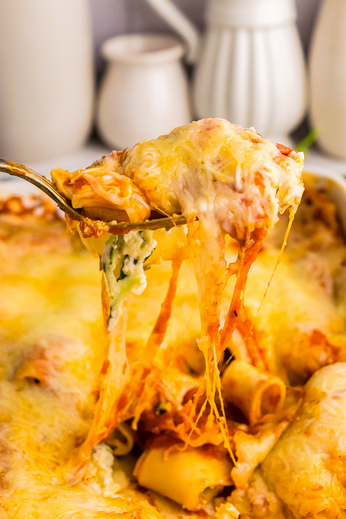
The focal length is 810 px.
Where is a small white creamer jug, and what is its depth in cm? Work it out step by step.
Position in the image: (142, 89)
Endpoints: (128, 145), (155, 34)
Span in the image = √((155 − 128)² + (145 − 34)²) = 114 px
Physical span ≈ 8.8 cm
Depth = focal length × physical span / span in the image = 810 × 8.8 / 114 = 62.5 cm
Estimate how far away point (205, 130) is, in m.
0.36
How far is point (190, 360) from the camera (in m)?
0.46
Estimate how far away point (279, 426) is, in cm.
41.3
